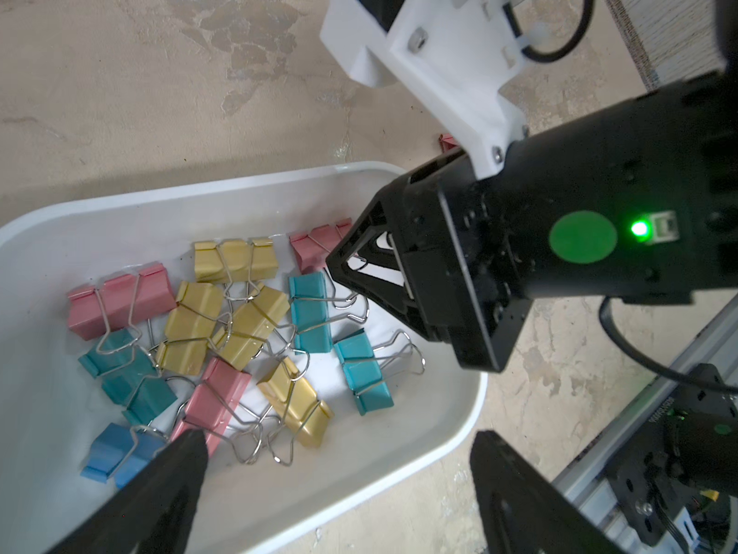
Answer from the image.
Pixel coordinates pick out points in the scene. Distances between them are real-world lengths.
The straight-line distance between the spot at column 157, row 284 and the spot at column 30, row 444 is 8.5 centimetres.
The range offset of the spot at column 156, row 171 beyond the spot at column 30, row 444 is 6.5 centimetres.
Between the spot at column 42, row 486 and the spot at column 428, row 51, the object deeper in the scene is the spot at column 42, row 486.
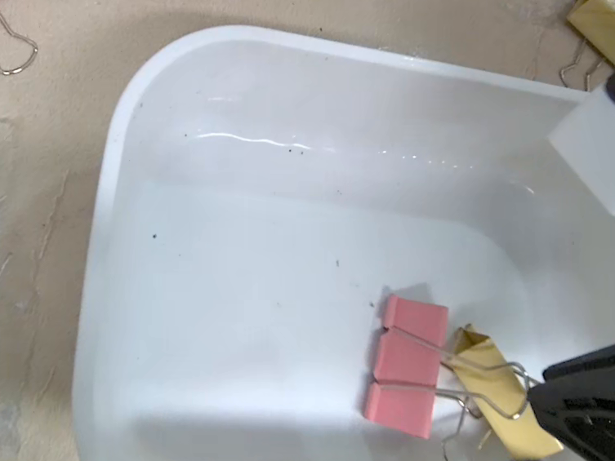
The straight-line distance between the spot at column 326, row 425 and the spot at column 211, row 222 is 9.0 centimetres.
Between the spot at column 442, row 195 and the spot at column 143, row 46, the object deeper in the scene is the spot at column 442, row 195.
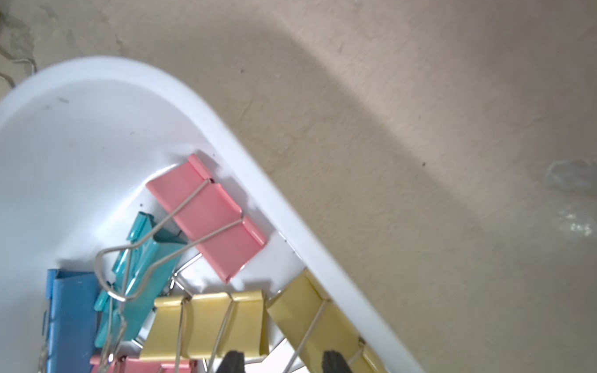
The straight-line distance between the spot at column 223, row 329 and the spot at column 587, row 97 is 17.2 centimetres.
